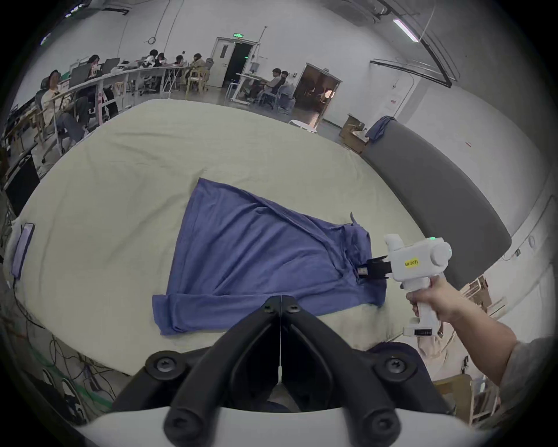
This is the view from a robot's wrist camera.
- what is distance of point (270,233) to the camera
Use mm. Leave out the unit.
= 382
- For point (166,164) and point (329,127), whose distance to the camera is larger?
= point (329,127)
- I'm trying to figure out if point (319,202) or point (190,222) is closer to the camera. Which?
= point (190,222)
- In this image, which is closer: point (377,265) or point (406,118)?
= point (377,265)
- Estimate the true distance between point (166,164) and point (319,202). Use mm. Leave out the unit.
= 504
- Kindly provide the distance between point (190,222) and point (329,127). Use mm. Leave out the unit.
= 6877
